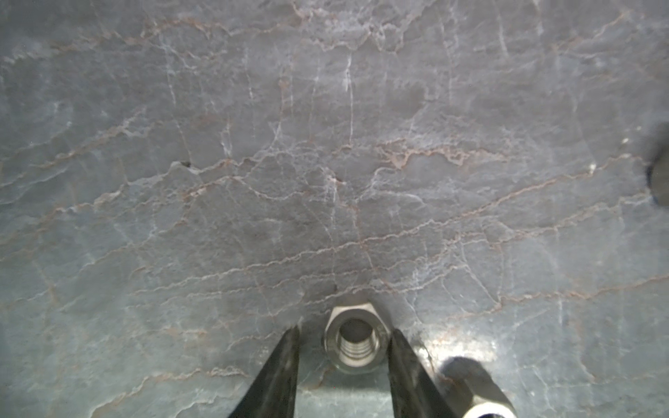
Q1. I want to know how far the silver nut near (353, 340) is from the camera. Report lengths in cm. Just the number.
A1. 9.8

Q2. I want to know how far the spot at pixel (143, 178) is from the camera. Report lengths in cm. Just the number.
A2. 9.7

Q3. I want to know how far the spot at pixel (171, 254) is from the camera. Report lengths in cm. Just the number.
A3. 9.8

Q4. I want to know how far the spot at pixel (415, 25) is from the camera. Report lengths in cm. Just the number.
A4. 9.2

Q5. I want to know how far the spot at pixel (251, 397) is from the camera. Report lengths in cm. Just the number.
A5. 6.1

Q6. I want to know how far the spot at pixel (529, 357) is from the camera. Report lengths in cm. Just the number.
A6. 9.7

